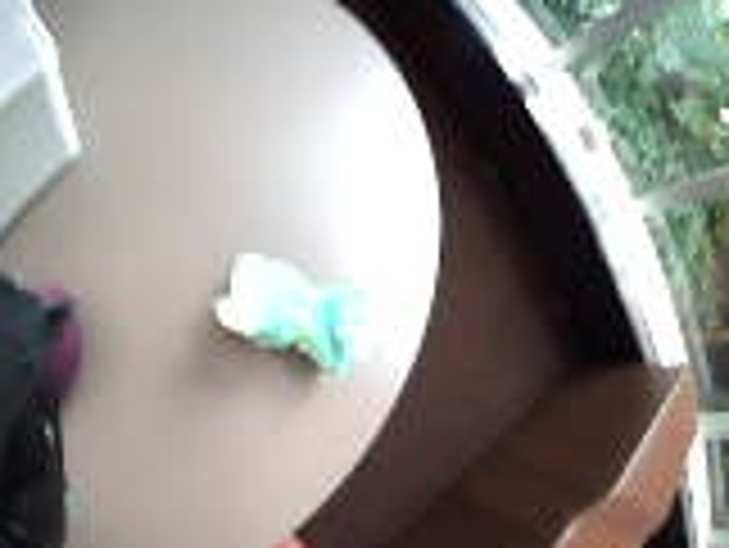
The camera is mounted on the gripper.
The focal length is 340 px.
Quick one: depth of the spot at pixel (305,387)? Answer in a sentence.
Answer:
The scene depth at the spot at pixel (305,387) is 0.356 meters.
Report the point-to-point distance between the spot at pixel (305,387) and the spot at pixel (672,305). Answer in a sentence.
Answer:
Measured point to point, the spot at pixel (305,387) and the spot at pixel (672,305) are 1.569 meters apart.
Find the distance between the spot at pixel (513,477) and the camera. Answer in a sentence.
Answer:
The spot at pixel (513,477) appears at a camera distance of 0.737 meters.
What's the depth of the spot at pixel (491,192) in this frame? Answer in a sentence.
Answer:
The scene depth at the spot at pixel (491,192) is 1.272 meters.
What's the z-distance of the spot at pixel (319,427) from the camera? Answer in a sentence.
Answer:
The spot at pixel (319,427) appears at a camera distance of 0.347 meters.
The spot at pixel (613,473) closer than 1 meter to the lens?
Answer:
yes
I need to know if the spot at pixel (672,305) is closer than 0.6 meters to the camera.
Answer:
no
